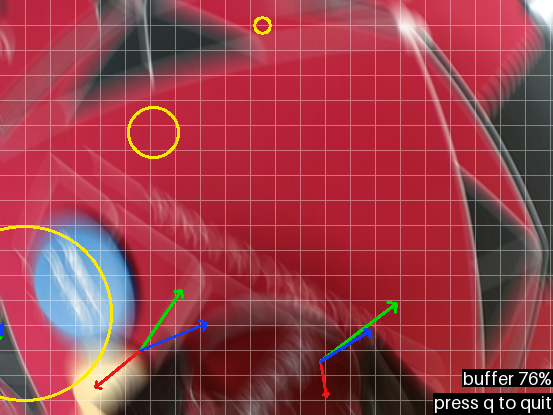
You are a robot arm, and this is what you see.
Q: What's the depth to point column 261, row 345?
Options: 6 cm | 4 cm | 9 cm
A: 9 cm
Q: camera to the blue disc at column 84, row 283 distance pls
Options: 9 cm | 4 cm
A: 9 cm
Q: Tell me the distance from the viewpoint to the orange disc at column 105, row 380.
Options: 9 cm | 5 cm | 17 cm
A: 9 cm
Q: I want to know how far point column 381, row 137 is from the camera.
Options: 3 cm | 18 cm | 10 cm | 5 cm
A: 10 cm
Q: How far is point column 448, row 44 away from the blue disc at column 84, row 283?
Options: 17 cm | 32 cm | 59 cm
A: 17 cm
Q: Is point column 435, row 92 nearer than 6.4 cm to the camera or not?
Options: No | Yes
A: No
